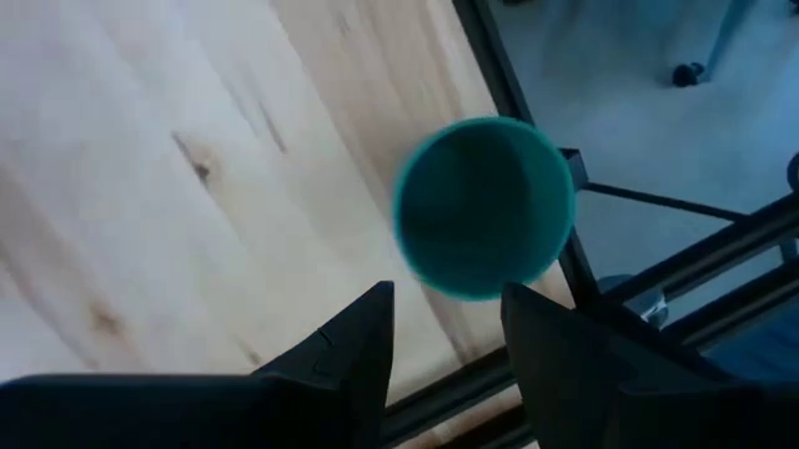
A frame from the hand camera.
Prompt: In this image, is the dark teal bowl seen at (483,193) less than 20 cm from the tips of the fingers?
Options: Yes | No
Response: Yes

